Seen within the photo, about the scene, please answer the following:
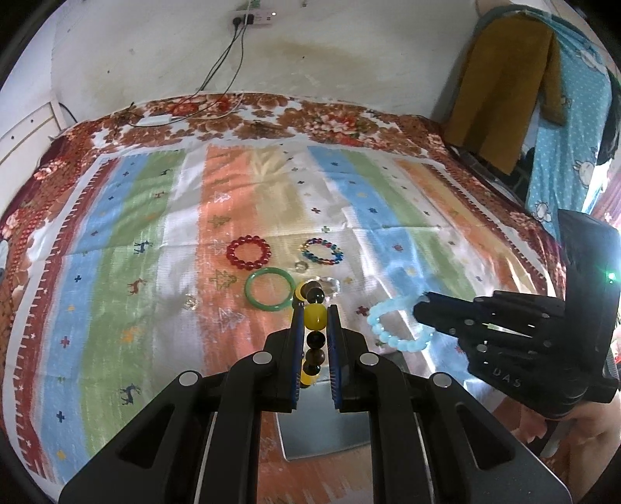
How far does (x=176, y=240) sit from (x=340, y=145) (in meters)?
0.645

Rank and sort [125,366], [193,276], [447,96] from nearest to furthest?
[125,366]
[193,276]
[447,96]

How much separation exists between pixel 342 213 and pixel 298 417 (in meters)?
0.387

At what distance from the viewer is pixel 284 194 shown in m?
0.503

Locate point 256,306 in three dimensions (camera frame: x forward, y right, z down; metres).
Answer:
(0.313, -0.079, 0.069)

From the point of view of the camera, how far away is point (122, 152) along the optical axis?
51.1 centimetres

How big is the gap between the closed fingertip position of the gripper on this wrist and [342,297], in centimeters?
23.1

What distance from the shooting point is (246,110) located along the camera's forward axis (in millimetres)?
786

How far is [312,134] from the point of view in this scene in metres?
0.788

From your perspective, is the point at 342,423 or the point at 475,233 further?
the point at 475,233

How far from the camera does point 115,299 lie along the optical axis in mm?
255

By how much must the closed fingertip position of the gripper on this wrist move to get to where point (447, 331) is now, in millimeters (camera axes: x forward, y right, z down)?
(12, 93, 18)

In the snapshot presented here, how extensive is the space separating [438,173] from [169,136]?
1.048 m

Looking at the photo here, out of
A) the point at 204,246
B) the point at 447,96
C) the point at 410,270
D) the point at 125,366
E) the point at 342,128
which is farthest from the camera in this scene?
the point at 447,96

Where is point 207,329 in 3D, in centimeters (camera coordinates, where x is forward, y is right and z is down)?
(26.9, -13.5, 9.3)

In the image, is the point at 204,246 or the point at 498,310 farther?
the point at 204,246

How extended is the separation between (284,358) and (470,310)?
0.455 feet

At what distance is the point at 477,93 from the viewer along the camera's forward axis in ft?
2.593

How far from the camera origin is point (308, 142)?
2.419ft

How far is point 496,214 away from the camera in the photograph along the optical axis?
2.372 feet

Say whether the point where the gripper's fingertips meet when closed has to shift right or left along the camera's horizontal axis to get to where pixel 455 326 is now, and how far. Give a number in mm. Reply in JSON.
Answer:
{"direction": "right", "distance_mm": 96}

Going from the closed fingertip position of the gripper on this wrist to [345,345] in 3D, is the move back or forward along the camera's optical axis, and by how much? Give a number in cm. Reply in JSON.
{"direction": "back", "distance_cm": 4.4}

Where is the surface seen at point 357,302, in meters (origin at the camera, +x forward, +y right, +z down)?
(0.355, 0.065, 0.071)

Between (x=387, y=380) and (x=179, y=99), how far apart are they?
1122mm

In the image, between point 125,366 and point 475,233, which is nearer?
point 125,366

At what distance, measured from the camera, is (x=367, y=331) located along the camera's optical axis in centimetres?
32.1

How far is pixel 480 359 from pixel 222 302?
0.982 feet
